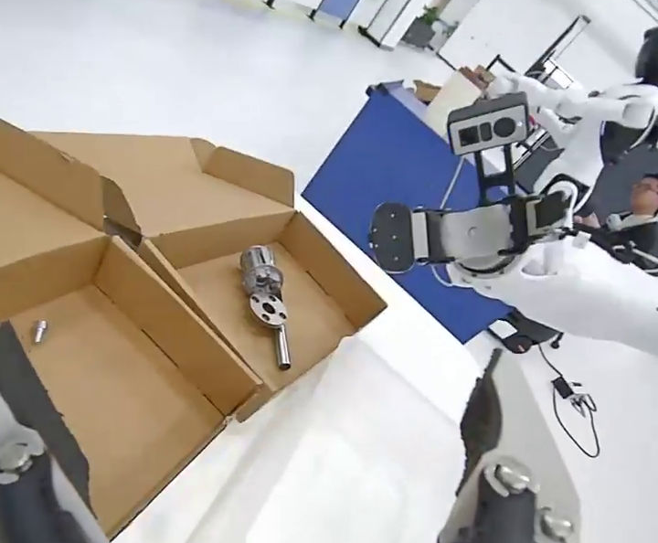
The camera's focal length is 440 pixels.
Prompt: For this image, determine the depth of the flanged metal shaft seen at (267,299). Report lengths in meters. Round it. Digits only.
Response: 0.57

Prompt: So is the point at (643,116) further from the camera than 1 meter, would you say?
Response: Yep

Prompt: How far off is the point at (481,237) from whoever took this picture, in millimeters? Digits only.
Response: 405

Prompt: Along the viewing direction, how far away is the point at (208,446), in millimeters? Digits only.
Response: 390

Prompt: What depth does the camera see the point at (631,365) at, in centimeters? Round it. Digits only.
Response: 426

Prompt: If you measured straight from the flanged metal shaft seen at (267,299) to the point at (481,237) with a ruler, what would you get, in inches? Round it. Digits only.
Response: 11

